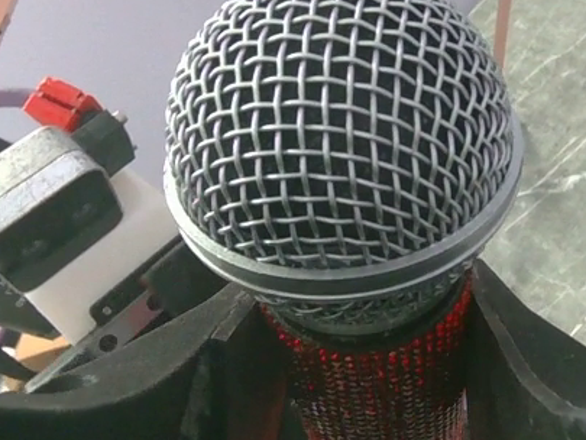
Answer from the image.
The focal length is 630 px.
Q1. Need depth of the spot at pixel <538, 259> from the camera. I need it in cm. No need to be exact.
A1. ~51 cm

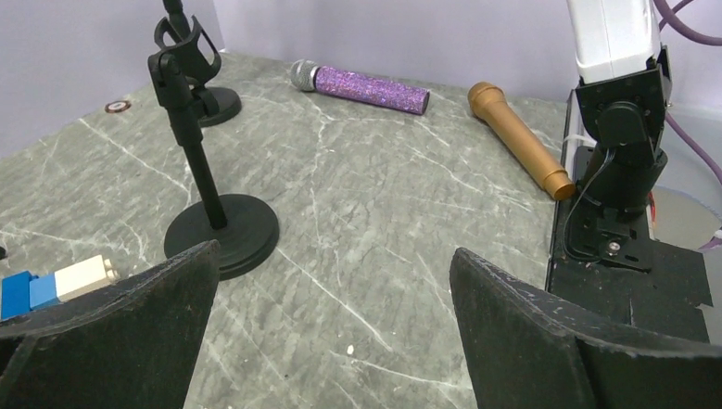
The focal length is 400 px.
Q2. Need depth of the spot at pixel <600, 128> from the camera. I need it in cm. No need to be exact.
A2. ~36 cm

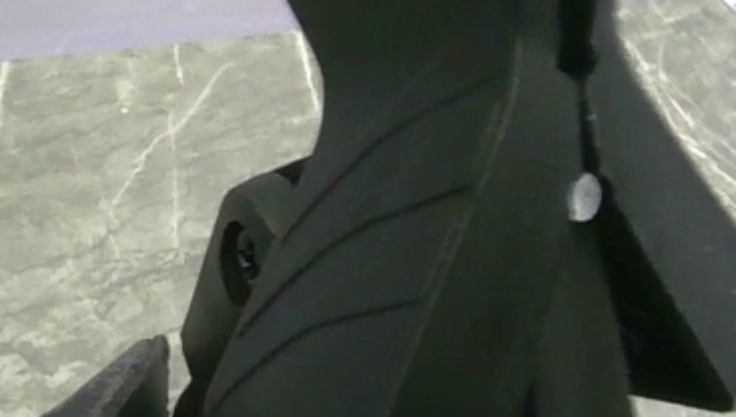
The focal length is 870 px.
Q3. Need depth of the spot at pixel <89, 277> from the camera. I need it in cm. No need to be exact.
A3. ~31 cm

